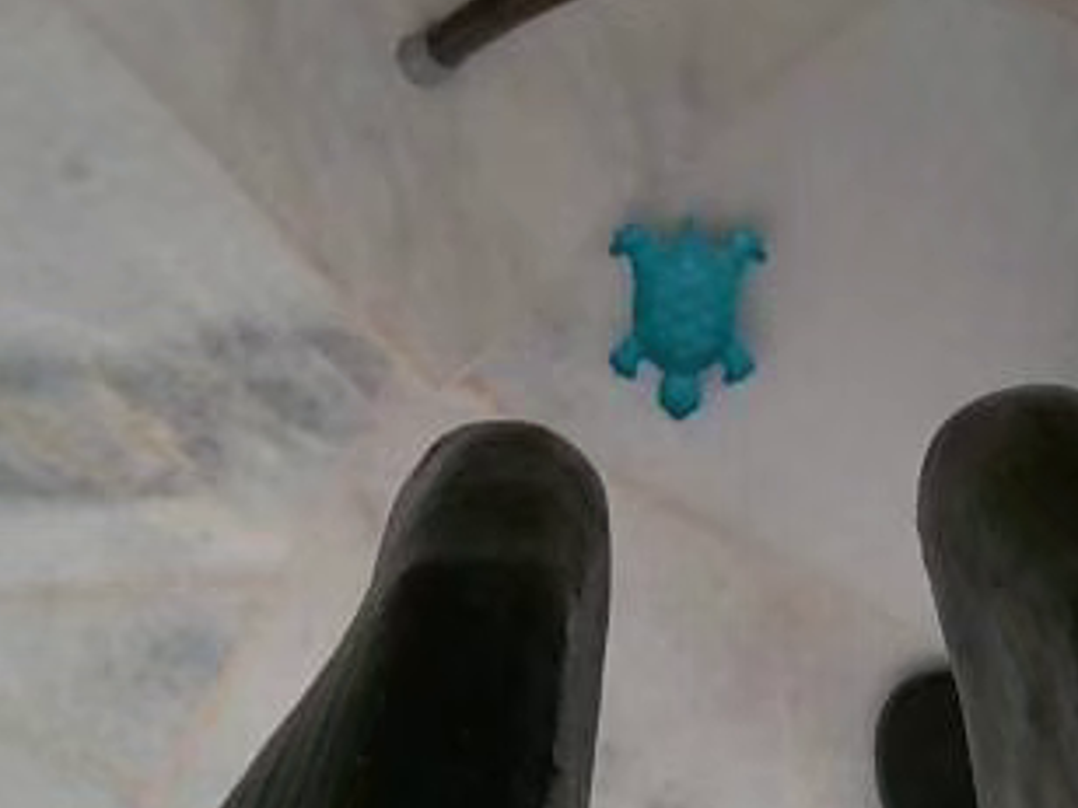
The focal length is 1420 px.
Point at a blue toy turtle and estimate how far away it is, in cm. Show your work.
Pixel: (687, 313)
Edge pixels: (687, 218), (687, 417)
Size in the image = 417 - 218 = 199 px
Physical size ≈ 9.4 cm
Distance from the camera = focal length * physical size / size in the image = 1420 * 9.4 / 199 = 67.1 cm
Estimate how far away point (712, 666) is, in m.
0.664
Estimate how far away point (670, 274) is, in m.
0.662
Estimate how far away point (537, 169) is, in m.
0.683
